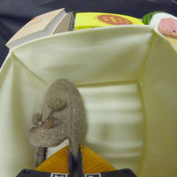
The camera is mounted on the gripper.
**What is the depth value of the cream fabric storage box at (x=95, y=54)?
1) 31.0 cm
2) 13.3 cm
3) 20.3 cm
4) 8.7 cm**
2)

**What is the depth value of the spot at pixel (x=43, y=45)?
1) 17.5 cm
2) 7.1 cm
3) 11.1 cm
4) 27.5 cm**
3)

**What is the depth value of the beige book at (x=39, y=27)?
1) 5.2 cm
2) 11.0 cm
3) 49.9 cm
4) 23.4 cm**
4)

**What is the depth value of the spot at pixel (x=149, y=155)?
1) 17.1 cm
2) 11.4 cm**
2)

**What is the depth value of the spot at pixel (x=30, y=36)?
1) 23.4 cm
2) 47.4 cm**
1)

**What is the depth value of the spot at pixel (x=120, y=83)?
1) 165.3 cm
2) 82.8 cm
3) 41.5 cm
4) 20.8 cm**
4)

